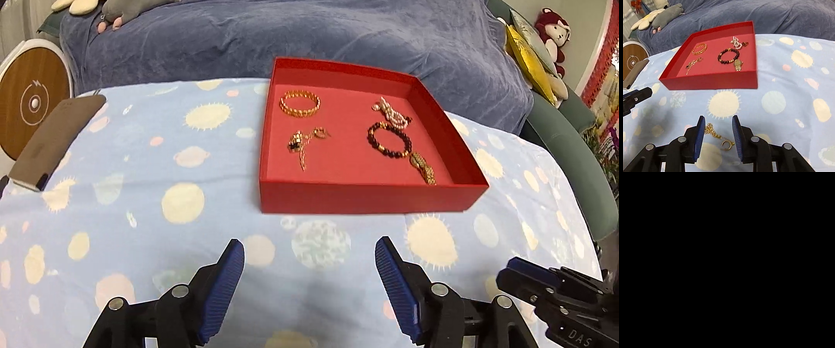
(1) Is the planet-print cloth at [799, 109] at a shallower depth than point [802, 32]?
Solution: yes
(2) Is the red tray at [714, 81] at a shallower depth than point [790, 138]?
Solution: no
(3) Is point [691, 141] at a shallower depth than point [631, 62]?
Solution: yes
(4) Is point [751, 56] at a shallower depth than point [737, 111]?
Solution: no
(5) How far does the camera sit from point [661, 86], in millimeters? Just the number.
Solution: 305
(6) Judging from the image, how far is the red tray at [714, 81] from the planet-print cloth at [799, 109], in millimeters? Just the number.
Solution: 170
